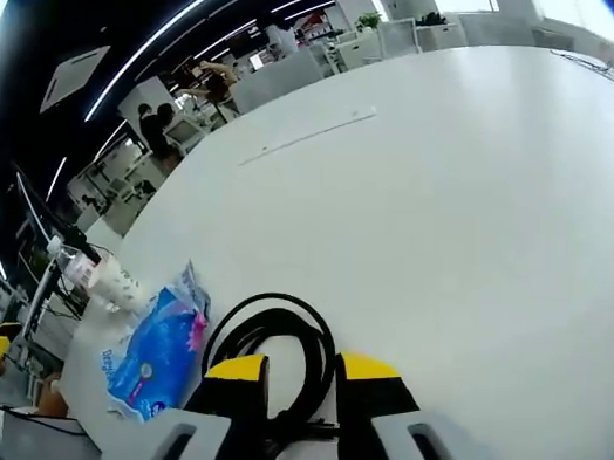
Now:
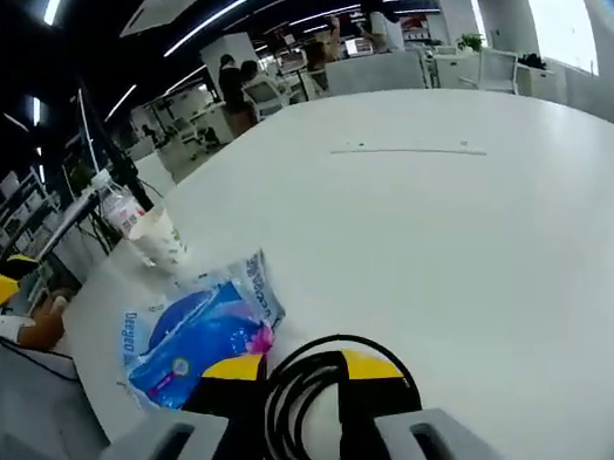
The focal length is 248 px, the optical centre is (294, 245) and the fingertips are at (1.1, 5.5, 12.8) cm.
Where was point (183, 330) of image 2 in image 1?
[141, 339]
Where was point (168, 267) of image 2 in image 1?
[126, 304]
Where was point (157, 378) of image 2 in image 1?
[131, 386]
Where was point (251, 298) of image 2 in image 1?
[185, 297]
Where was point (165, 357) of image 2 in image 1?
[132, 365]
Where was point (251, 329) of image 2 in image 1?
[190, 320]
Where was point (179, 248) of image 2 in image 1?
[131, 284]
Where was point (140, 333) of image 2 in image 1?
[116, 363]
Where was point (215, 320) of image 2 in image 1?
[161, 322]
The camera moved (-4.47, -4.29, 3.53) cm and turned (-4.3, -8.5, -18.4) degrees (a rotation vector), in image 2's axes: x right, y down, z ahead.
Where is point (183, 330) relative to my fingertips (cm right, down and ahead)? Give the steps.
Match in image 1: (141, 339)
Lens distortion: large, but it has little effect on this depth
With the camera's turn undone = (141, 339) rotated by (4.3, 8.5, 18.4) degrees = (173, 270)
Parallax in y = 270 - 330 = -60 px
Pixels from centre = 270 - 245 = 25 px
Depth = (focal length × move down - pixels from centre × move ahead) / parallax = (248 × (-4.29) - 25 × 3.53) / (-60) = (-1063.92 - 88.25) / (-60) = -1152.17 / (-60) = 19.2 cm
Right of the camera ≈ -9.7 cm
Down from the camera ≈ 7.5 cm
Offset = (right, down, depth) - fingertips = (-9.7, 7.5, 19.2) - (1.1, 5.5, 12.8) = (-10.8, 2.0, 6.4) cm
Between the fingers? no
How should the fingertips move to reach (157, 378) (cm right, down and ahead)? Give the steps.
Match in image 1: (131, 386)
Lens distortion: too large to triangulate
Estimated depth ≈ 16.1 cm
Right of the camera ≈ -11.4 cm
Down from the camera ≈ 11.1 cm
Offset = (right, down, depth) - fingertips = (-11.4, 11.1, 16.1) - (1.1, 5.5, 12.8) = (-12.5, 5.6, 3.3) cm
Between the fingers? no
